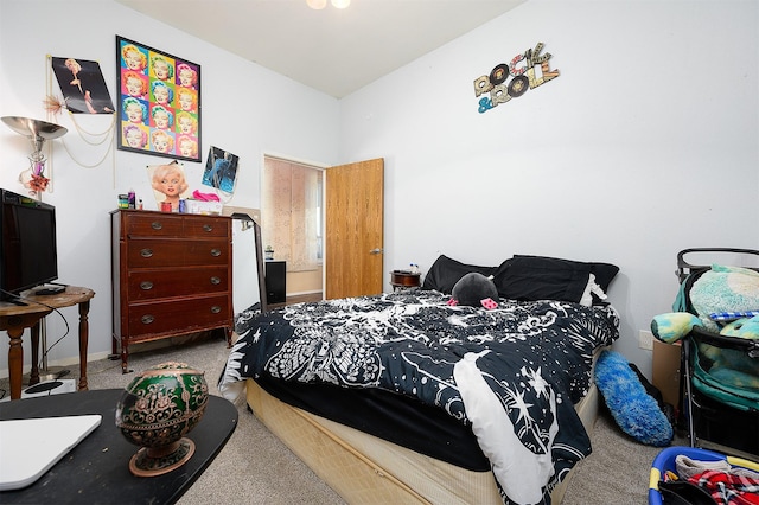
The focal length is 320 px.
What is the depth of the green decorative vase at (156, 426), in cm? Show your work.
Endpoints: (161, 363), (161, 475)
Real size ≈ 22.5 cm
Size in the image = 475 - 363 = 112 px
Distance = focal length · real size / size in the image = 320 · 22.5 / 112 = 64.3 cm
